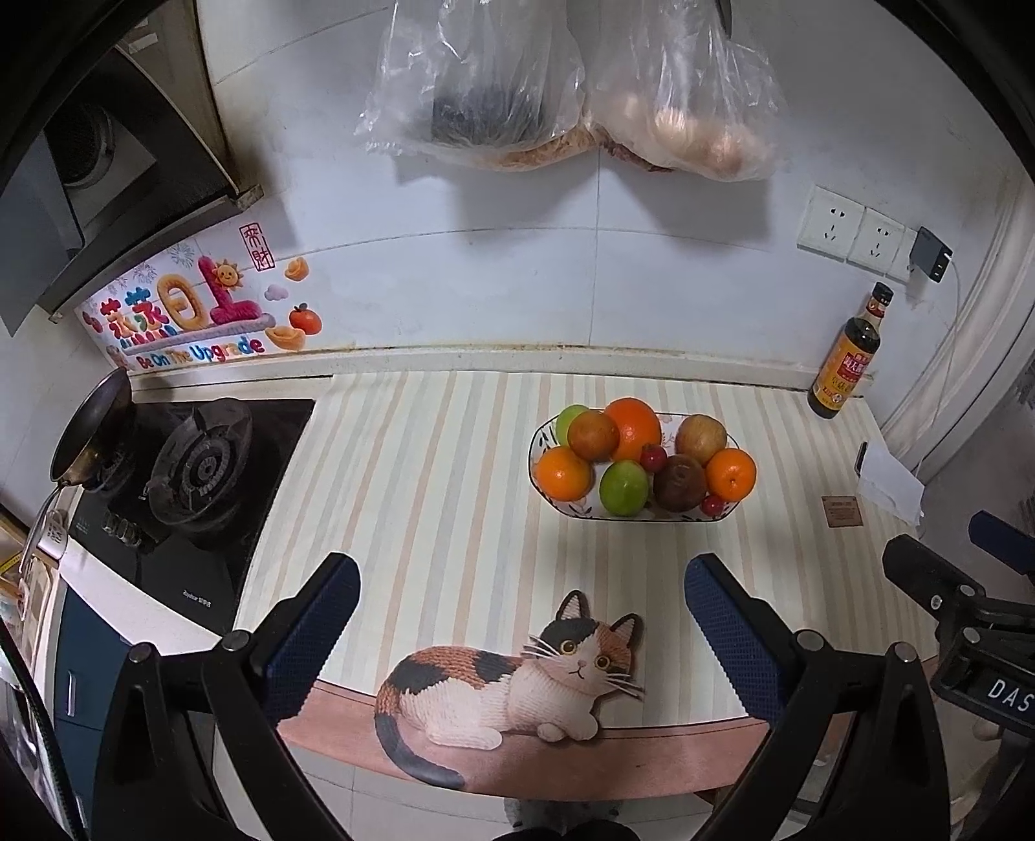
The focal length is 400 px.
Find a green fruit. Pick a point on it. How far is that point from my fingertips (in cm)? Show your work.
Where the fingertips would meet: at (519, 543), depth ≈ 13.1 cm
Green fruit: at (623, 486), depth ≈ 41.3 cm
Ahead = object depth - fingertip depth = 41.3 - 13.1 = 28.2 cm
Right of the fingertips ≈ 11.0 cm
Down from the fingertips ≈ 1.4 cm
Straight-line distance = √(ahead² + right² + down²) = √(28.2² + 11.0² + 1.4²) = 30.3 cm
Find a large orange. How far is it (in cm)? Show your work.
Pixel: (638, 424)
Edge pixels: (629, 397), (639, 460)
Span in pixels = √((639 - 629)² + (460 - 397)²) = 64 px
Physical span ≈ 7.5 cm
Distance = focal length · physical span / span in pixels = 400 · 7.5 / 64 = 46.9 cm
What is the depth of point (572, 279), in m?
0.478
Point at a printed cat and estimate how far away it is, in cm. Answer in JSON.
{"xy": [465, 696], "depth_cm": 34.3}
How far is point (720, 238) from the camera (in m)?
0.395
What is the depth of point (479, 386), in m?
0.593
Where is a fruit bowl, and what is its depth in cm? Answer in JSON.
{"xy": [583, 509], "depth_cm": 45.0}
